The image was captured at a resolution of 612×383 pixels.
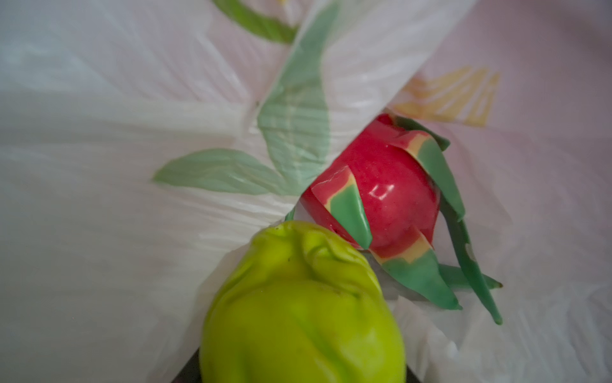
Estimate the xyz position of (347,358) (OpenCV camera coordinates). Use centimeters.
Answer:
(1.3, 3.9, 5.6)

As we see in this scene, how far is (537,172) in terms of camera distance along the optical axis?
212 mm

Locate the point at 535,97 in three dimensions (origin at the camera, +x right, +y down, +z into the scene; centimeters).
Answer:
(27.1, -11.0, 24.3)

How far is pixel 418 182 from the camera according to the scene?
105 mm

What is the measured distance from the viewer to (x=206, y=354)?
0.207ft

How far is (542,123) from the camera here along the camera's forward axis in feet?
0.760

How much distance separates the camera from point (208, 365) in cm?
6.2

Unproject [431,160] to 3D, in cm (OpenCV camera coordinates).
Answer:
(6.5, -1.8, 10.2)

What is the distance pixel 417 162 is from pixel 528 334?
17.6cm

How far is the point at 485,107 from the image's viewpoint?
0.239 metres

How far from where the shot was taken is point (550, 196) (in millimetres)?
204

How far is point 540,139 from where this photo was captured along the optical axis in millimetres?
224

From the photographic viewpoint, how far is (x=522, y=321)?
0.166 meters
